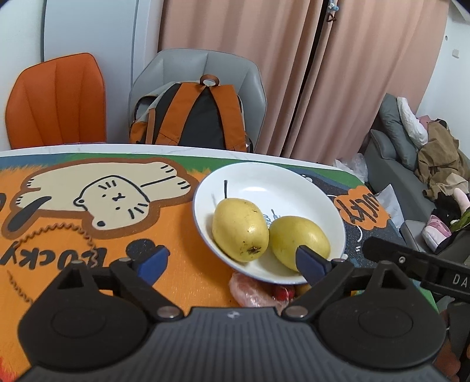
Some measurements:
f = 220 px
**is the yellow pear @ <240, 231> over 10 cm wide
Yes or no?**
No

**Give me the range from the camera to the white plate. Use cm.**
33.6 cm

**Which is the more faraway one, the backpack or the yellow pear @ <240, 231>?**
The backpack

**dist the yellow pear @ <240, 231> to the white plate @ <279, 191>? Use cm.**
14.8 cm

